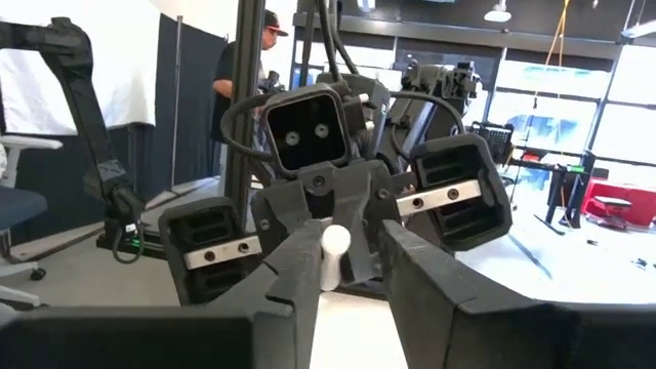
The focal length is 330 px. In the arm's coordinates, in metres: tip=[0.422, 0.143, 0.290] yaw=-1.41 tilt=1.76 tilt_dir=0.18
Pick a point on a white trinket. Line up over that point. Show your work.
White trinket: at (335, 244)
Spot straight below the gripper: (352, 275)
Error right in the image ≈ -0.008 m
Error up in the image ≈ -0.005 m, ignoring height (the point only appears above the landing spot because of the viewpoint)
Image right, in the arm's axes = (cos(yaw), sin(yaw)) = (cos(-1.41), sin(-1.41)) = (0.160, -0.987)
Image up, in the arm's axes = (-sin(yaw), cos(yaw)) = (0.987, 0.160)
Move = error right × image right + error up × image up = -0.008 × (0.160, -0.987) + (-0.005) × (0.987, 0.160) = (-0.006, 0.007) m
Target = tip + move = (0.422, 0.143) + (-0.006, 0.007) = (0.416, 0.150) m
Distance to move = √((-0.006)² + 0.007²) = 0.009 m
Lined up before moving (within 0.02 m)? 0.009 < 0.02, so yes
